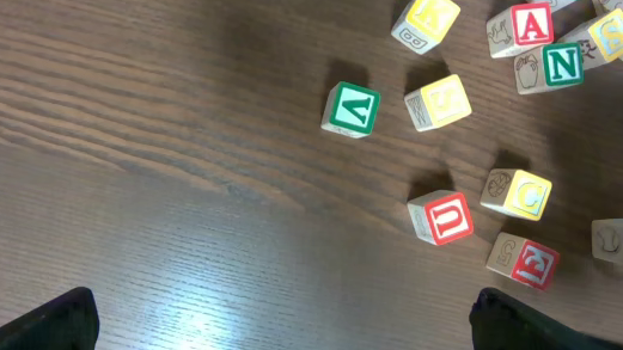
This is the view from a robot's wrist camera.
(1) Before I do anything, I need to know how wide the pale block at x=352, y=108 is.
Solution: ~33 millimeters
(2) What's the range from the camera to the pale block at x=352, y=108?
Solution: ~263 millimeters
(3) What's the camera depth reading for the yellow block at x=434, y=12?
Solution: ~266 millimeters
